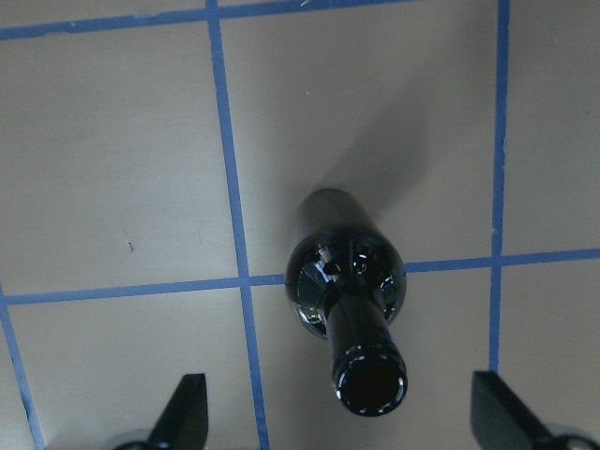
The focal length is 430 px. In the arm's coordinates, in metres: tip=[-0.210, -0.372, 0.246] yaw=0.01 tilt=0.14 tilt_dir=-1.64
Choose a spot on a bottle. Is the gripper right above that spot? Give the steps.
Bottle: pixel (344, 274)
Spot straight below the gripper: (335, 378)
Error right in the image: about 0.009 m
Error up in the image: about 0.013 m
Image right, in the arm's axes = (cos(yaw), sin(yaw)) = (cos(0.01), sin(0.01)) = (1.000, 0.010)
Image up, in the arm's axes = (-sin(yaw), cos(yaw)) = (-0.010, 1.000)
Move = error right * image right + error up * image up = 0.009 * (1.000, 0.010) + 0.013 * (-0.010, 1.000) = (0.009, 0.013) m
New position = tip + move = (-0.210, -0.372) + (0.009, 0.013) = (-0.201, -0.359) m
Length of the move = sqrt(0.009^2 + 0.013^2) = 0.016 m
Lined up (within 0.02 m)? 0.016 < 0.02, so yes
